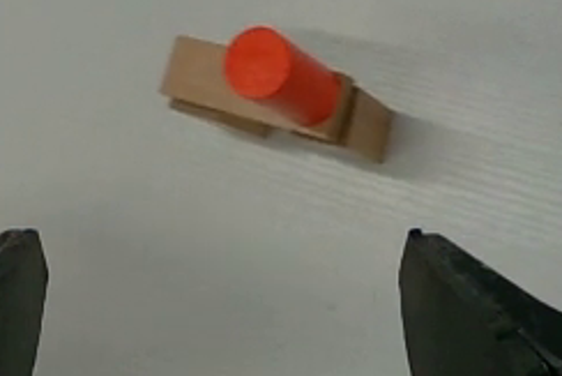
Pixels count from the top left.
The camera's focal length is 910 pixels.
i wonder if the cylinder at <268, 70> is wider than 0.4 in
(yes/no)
Yes

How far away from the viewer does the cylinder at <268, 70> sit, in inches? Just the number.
11.5

